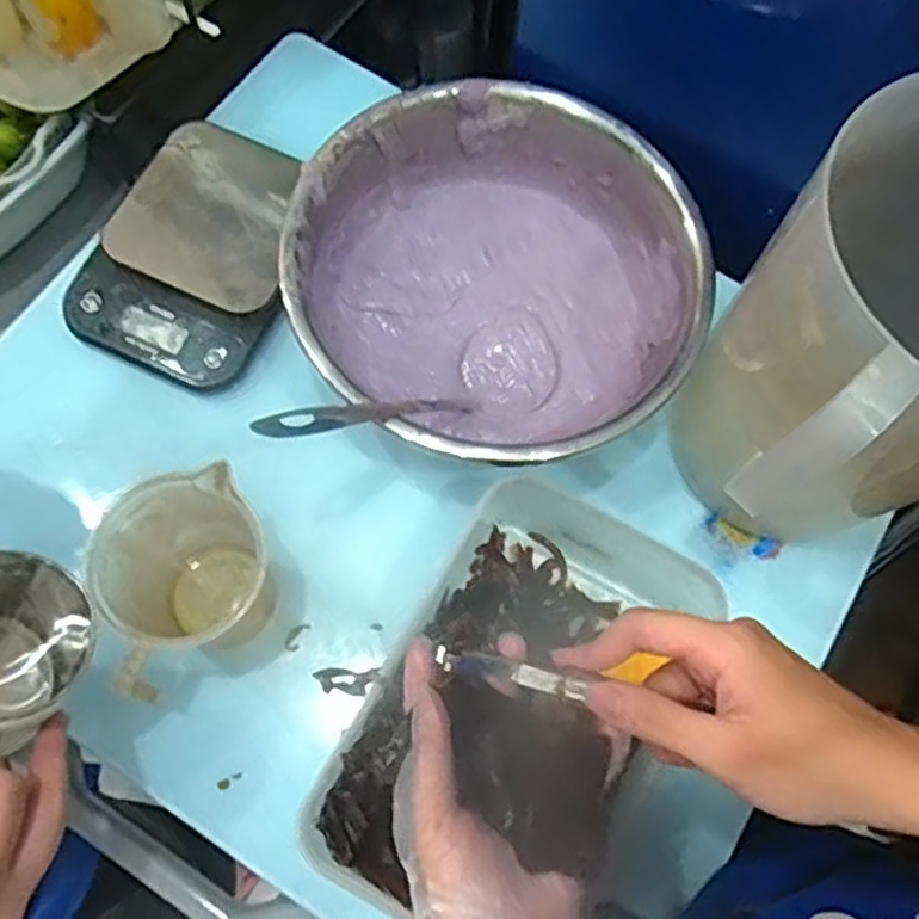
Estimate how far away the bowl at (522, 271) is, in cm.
58.8
